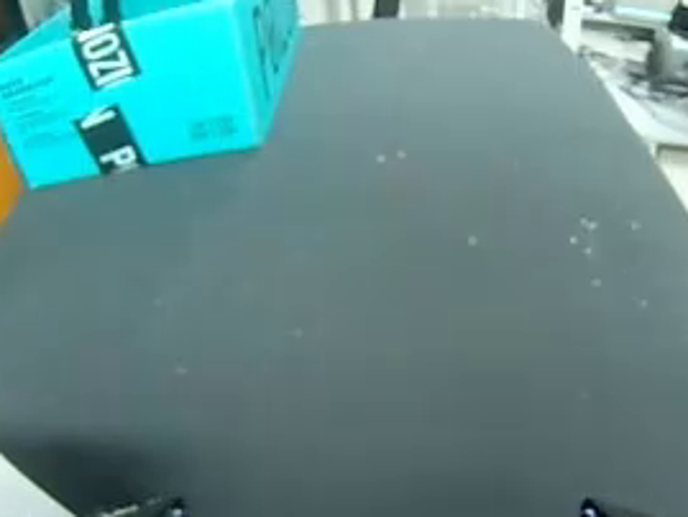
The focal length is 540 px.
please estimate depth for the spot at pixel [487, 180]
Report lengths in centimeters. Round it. approx. 45 cm
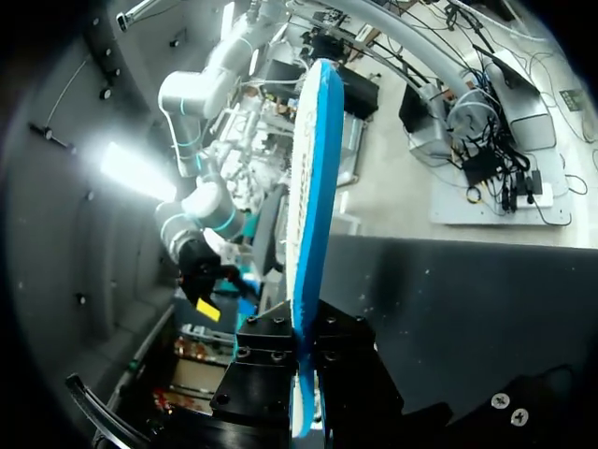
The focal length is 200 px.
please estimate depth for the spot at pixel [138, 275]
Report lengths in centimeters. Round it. approx. 310 cm
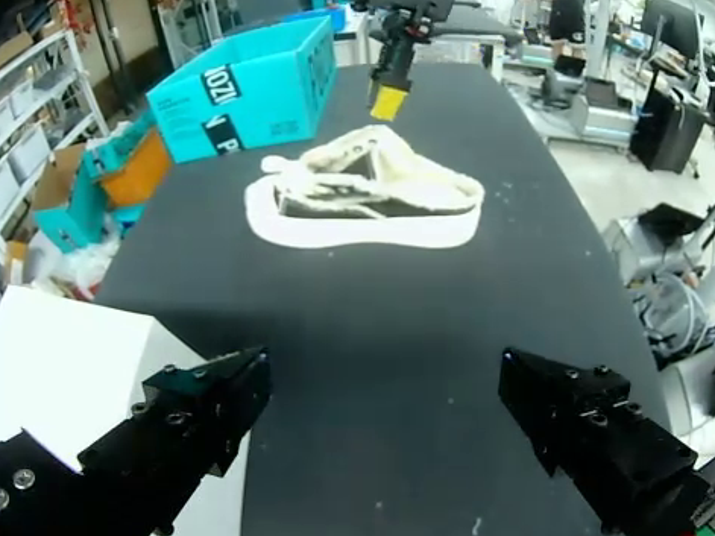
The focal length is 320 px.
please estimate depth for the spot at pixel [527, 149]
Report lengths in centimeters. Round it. approx. 43 cm
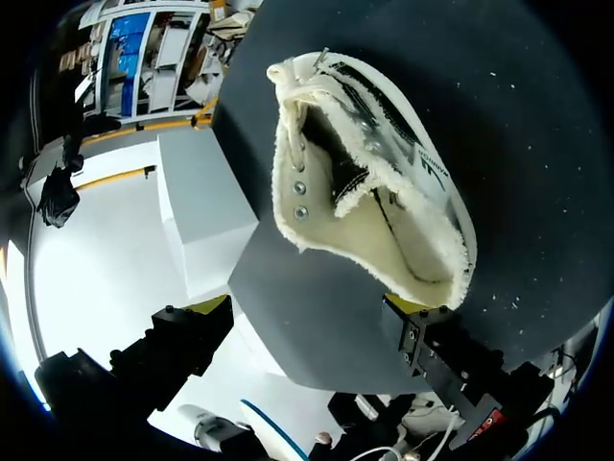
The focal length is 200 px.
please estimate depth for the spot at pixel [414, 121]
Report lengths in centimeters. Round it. approx. 12 cm
